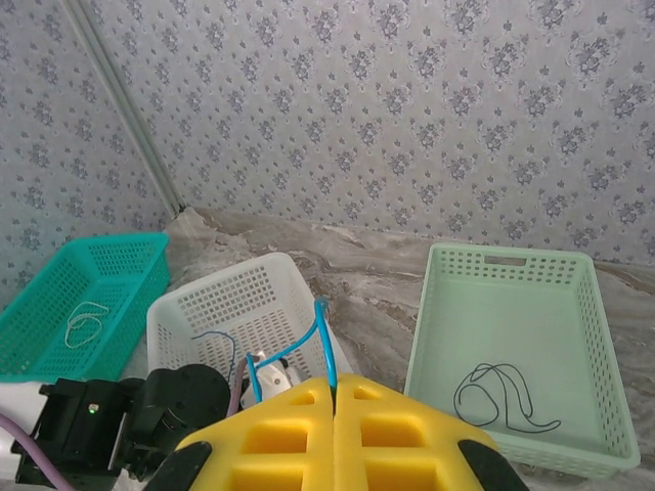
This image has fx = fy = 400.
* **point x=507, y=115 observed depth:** 0.650m.
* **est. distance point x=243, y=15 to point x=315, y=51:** 0.149m.
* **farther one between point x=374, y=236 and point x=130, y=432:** Point x=374, y=236.
